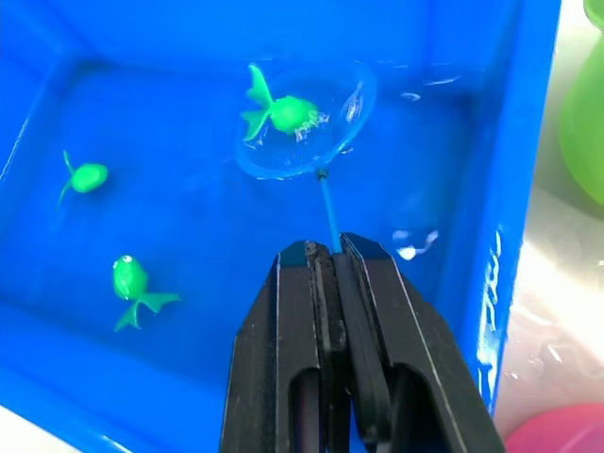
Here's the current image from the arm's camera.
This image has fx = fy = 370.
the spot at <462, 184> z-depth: 6.6 inches
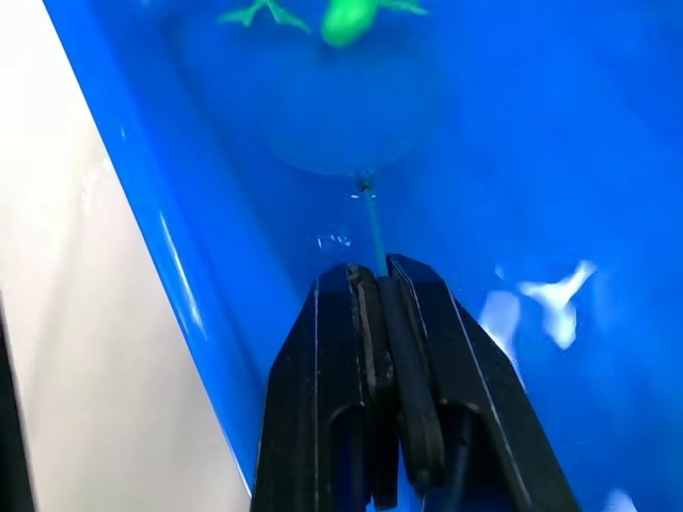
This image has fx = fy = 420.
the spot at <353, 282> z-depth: 3.1 inches
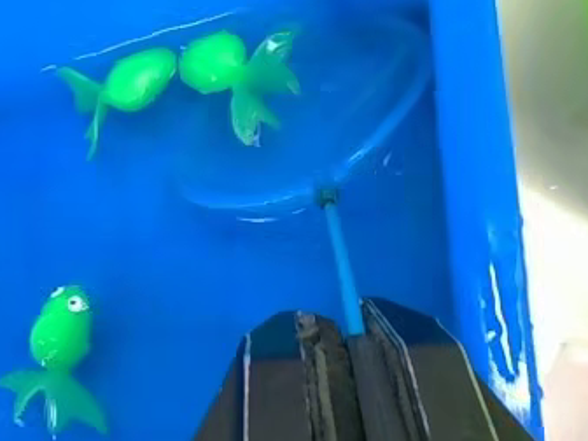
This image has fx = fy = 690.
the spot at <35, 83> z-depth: 8.5 inches
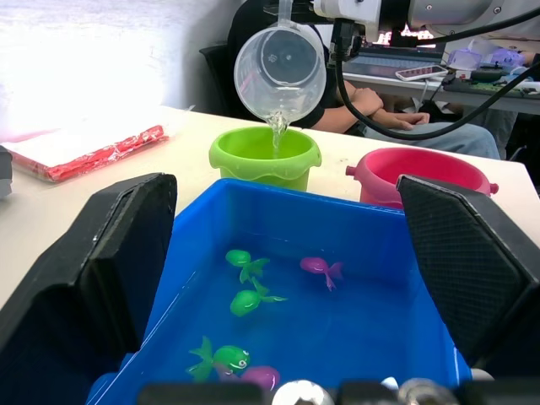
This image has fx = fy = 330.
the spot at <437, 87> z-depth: 41.0 inches
